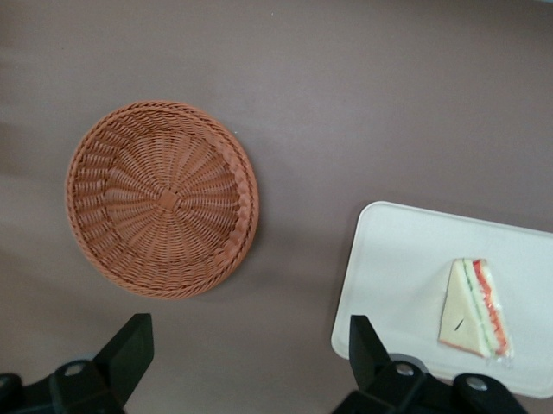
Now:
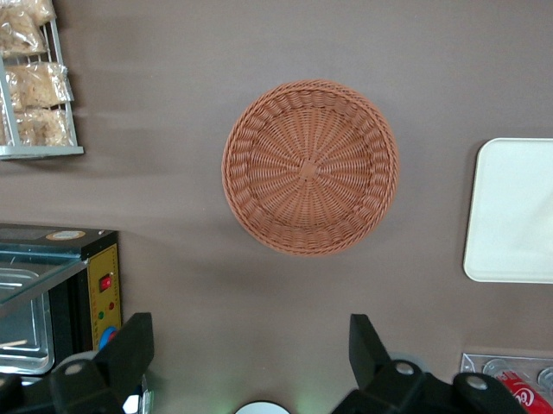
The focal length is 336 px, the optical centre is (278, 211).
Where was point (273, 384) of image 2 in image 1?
out of view
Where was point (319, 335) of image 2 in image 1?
[165, 387]
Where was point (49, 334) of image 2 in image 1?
out of view
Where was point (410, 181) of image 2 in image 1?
[284, 232]
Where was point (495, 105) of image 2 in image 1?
[385, 165]
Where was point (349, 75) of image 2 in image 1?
[230, 104]
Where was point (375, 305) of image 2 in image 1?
[231, 364]
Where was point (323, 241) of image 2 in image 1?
[171, 283]
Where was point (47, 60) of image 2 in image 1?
out of view
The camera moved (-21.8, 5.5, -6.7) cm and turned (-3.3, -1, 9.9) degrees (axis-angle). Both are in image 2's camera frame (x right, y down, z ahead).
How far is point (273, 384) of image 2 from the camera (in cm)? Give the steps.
Match in image 1: out of view, so can't triangulate
Depth ≈ 70.3 cm
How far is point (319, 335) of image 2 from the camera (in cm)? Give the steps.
Match in image 1: (165, 387)
Lens distortion: small
Without the rotation = (165, 387) rotated by (3.3, 1, -9.9) degrees = (204, 378)
Shift in x = 204 - 319 = -115 px
Pixels from centre = 204 - 278 = -74 px
Depth = (focal length × move right - pixels from centre × move ahead) / shift = (336 × (-21.8) - (-74) × (-6.7)) / (-115) = (-7324.8 - 495.8) / (-115) = -7820.6 / (-115) = 68.0 cm
